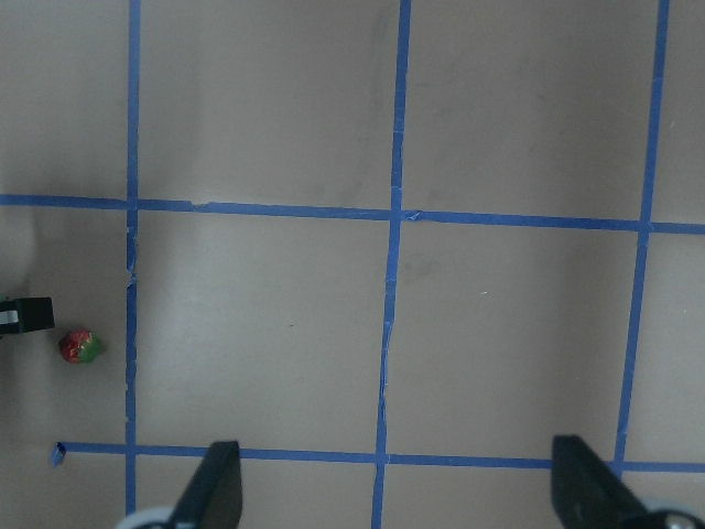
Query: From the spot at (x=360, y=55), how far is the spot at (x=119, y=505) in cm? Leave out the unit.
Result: 48.8
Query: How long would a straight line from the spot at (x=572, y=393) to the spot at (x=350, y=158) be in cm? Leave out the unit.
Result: 31.1
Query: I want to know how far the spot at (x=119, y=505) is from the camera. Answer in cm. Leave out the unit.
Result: 50.2
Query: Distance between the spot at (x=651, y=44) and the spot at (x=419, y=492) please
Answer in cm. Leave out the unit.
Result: 47.4
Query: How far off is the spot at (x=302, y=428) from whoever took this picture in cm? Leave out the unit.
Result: 49.7
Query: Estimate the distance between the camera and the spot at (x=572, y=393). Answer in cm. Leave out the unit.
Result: 49.7
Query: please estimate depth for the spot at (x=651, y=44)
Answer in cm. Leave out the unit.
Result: 46.2
